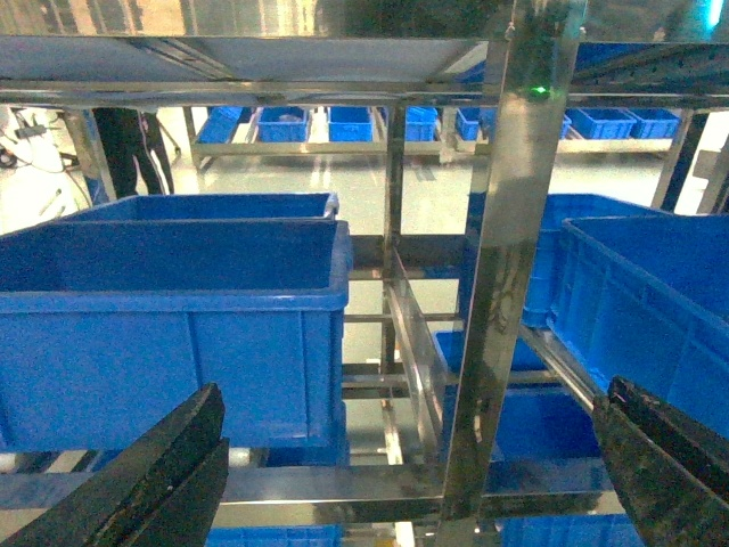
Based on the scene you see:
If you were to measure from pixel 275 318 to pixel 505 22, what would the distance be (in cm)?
28.7

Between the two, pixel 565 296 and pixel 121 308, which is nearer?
pixel 121 308

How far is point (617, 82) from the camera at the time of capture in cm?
51.9

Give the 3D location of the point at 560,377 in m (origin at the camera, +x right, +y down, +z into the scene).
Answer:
(0.264, 0.131, 0.657)

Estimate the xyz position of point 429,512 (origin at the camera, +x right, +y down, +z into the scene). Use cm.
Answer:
(5.1, 21.3, 43.1)

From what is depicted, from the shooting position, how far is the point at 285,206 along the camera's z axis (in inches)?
39.16

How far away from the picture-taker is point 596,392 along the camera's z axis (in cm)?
58.2

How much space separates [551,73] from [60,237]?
743 mm

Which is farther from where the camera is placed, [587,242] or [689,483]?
[587,242]

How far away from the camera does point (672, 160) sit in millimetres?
1018

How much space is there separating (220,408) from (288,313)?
0.311m

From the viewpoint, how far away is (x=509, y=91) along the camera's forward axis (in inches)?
9.60

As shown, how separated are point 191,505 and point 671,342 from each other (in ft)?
1.516

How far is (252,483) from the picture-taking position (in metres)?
0.436

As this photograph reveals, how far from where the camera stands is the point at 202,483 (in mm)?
86

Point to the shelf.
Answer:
(513, 286)

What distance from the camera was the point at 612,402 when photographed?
0.096 meters
